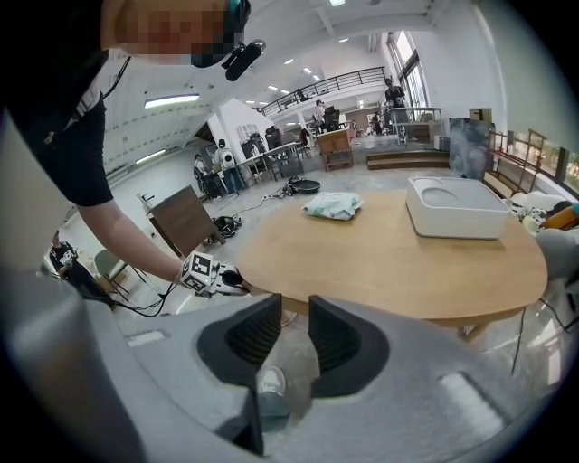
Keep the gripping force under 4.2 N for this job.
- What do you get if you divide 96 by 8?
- Dividing 96 by 8 gives 12.
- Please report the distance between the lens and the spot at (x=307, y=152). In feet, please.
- Approx. 12 feet.
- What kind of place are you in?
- A large indoor workspace
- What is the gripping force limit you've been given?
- 4.2 N
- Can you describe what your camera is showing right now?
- I see a light wooden table with a folded cloth and a white box on it, a person in dark clothes standing to the left, and a large bright workspace with more people and furniture behind.
